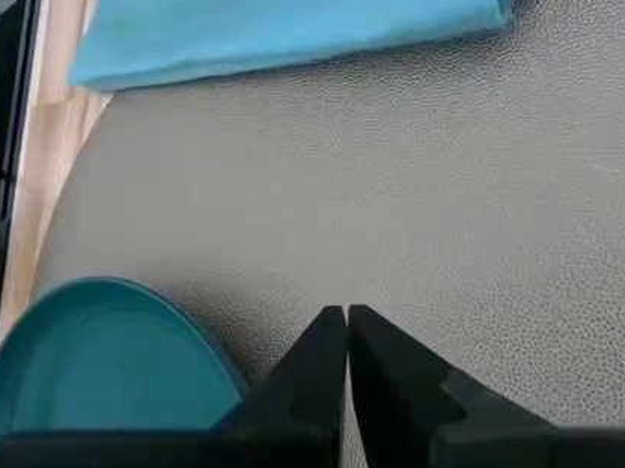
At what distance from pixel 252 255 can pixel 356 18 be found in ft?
0.337

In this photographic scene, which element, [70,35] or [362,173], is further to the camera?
[70,35]

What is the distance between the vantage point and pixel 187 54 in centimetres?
22.3

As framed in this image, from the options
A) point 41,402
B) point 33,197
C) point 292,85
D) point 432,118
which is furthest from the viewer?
point 33,197

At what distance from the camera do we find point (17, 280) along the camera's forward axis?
0.297 m

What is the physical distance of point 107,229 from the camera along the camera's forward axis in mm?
260

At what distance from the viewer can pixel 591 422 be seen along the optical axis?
5.69 inches

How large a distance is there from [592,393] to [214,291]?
0.148m

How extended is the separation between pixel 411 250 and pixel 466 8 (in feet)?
0.270

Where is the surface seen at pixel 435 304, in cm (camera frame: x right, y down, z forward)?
(4.3, 2.5, 17.1)

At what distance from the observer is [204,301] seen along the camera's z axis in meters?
0.221

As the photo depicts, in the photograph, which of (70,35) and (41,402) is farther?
(70,35)

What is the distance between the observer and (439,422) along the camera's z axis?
5.9 cm

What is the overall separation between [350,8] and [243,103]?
0.066 metres

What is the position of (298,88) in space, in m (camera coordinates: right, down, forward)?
(-0.006, -0.063, 0.210)

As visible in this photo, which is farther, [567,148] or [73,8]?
[73,8]

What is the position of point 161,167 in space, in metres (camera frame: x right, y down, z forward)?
(-0.077, -0.034, 0.245)

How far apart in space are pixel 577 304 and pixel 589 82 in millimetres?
70

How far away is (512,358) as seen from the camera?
157 millimetres

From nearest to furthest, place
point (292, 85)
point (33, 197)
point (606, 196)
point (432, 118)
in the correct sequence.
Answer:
point (606, 196) → point (432, 118) → point (292, 85) → point (33, 197)

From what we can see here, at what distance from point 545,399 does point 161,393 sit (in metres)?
0.153

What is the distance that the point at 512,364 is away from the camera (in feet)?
0.513

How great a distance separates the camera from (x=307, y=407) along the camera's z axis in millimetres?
61
